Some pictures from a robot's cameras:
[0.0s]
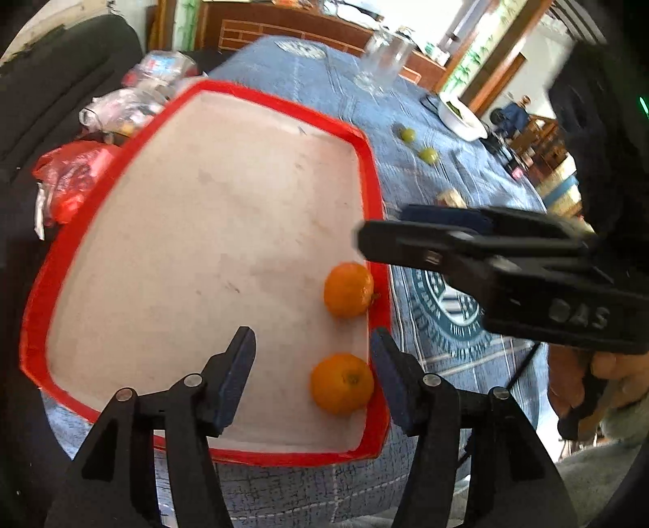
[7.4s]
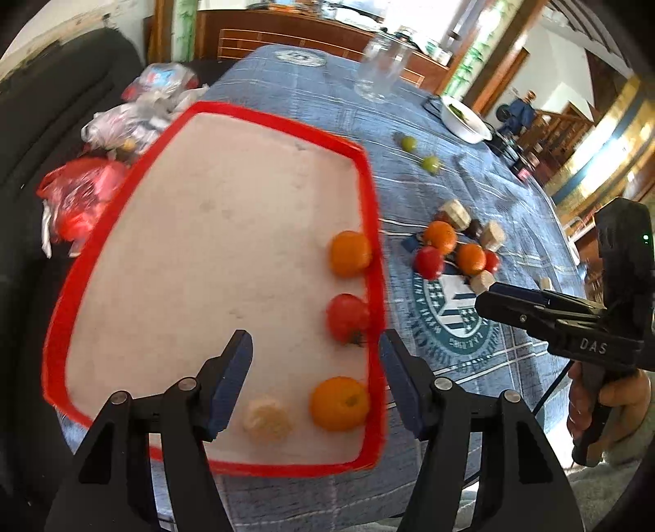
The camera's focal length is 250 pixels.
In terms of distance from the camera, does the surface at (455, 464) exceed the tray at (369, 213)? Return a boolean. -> false
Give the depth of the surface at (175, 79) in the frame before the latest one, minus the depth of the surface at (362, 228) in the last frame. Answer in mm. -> 359 mm
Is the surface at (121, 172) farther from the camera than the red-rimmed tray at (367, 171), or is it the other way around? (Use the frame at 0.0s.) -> the red-rimmed tray at (367, 171)
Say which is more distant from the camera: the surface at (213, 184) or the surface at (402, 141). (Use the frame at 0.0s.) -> the surface at (402, 141)
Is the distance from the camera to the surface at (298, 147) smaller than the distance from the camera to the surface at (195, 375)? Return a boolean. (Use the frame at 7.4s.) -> false
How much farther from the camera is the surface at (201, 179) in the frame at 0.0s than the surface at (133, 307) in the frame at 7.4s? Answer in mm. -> 41 mm
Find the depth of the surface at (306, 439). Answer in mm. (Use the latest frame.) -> 125 mm
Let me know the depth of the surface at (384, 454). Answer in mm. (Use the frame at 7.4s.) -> 136 mm
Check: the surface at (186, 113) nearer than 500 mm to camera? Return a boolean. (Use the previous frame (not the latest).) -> true
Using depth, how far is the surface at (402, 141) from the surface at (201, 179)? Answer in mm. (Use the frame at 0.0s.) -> 300 mm
